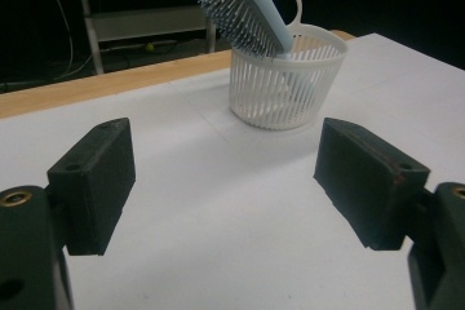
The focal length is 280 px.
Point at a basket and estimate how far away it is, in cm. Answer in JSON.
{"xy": [279, 85], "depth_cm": 30.2}
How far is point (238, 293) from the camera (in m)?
0.204
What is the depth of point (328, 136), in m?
0.102
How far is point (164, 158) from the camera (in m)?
0.302
